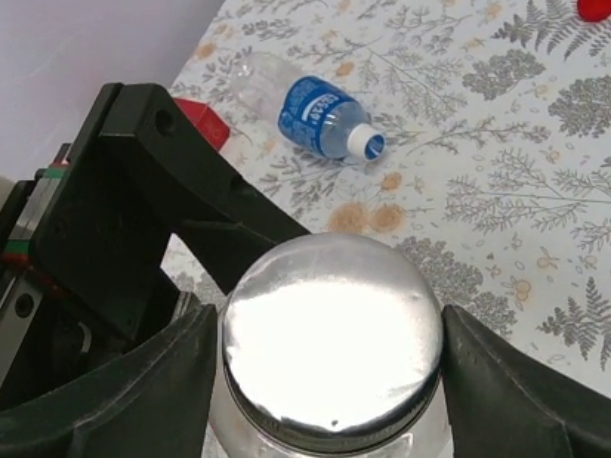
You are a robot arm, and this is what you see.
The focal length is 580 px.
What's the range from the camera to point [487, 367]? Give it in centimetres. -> Close to 10.0 cm.
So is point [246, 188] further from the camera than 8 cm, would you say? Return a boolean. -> True
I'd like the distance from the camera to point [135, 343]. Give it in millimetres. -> Around 196 mm.
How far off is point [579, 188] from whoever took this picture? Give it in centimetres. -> Roughly 44.7 cm.
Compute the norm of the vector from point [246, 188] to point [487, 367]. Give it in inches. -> Just about 4.3 in.
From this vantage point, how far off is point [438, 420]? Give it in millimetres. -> Estimated at 142 mm.
